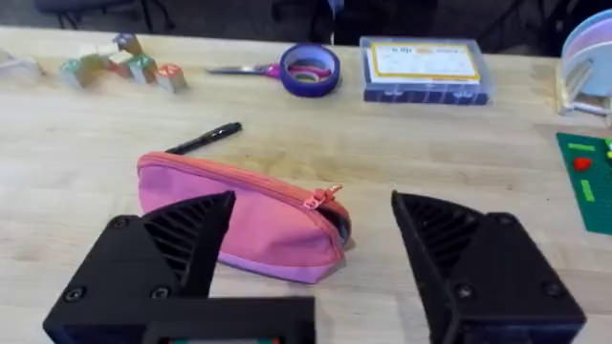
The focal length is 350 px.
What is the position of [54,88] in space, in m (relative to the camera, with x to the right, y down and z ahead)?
(-0.410, -0.127, 0.562)

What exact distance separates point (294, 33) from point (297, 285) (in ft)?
7.309

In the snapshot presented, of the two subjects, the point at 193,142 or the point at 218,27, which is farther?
the point at 218,27

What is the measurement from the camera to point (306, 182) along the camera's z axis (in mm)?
441

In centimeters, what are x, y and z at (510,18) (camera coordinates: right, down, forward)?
(137.4, -102.3, 240.2)

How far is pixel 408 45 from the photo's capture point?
0.577 meters

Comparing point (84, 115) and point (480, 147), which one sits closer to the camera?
point (480, 147)

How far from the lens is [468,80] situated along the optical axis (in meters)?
0.518

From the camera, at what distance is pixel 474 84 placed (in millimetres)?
514

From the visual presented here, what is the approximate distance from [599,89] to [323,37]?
1.853m

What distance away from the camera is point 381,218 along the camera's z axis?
0.410 metres

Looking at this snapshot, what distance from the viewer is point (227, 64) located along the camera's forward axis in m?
0.601

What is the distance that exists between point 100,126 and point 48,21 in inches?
107.34

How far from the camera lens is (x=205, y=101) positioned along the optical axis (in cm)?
54.0

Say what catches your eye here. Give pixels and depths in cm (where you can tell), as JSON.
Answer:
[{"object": "pen", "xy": [204, 139], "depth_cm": 47.8}, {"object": "bag", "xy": [239, 215]}]

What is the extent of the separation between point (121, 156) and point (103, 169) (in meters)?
0.028

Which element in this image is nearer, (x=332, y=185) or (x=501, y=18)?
(x=332, y=185)

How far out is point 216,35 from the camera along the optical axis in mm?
2307
